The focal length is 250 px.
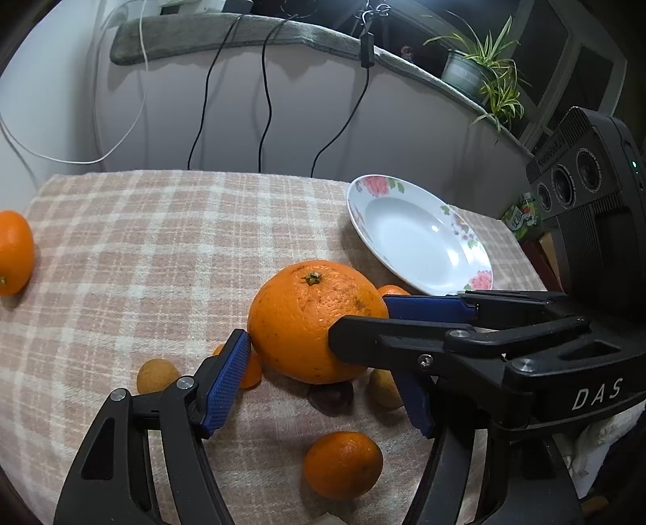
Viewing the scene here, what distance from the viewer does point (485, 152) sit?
494 millimetres

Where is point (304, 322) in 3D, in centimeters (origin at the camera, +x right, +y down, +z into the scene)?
(-0.6, 2.2, 10.0)

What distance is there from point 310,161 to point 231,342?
0.430 metres

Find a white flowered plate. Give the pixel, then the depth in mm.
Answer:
(420,238), 258 mm

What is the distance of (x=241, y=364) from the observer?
97 millimetres

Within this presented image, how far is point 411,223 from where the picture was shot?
271 mm

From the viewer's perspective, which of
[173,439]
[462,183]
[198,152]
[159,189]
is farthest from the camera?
[462,183]

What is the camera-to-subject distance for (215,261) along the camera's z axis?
0.559 ft

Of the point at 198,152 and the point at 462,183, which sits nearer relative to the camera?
the point at 198,152

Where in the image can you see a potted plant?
(481, 73)

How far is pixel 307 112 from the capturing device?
0.369 meters

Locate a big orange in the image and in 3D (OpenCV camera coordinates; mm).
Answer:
[315, 321], at (-1, 22, 100)

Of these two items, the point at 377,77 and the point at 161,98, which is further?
the point at 377,77

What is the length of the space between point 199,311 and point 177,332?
2.0 centimetres

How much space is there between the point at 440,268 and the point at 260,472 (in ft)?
0.787

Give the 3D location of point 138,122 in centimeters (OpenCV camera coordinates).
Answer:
(-30.7, -25.0, 28.4)

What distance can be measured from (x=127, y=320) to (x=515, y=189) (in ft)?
3.273

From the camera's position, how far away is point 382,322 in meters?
0.081

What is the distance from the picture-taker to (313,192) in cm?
26.4

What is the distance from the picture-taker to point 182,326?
0.439 feet
